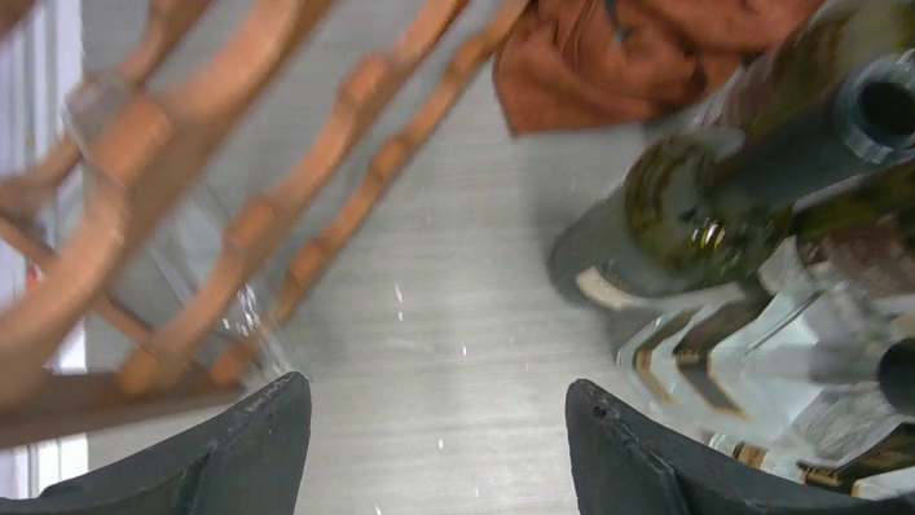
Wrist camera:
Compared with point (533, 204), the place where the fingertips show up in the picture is lower.
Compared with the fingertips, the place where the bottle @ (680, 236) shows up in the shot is higher.
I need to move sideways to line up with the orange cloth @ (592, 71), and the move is 11.4 centimeters right.
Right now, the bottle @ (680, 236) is 14.7 centimeters from the gripper tips.
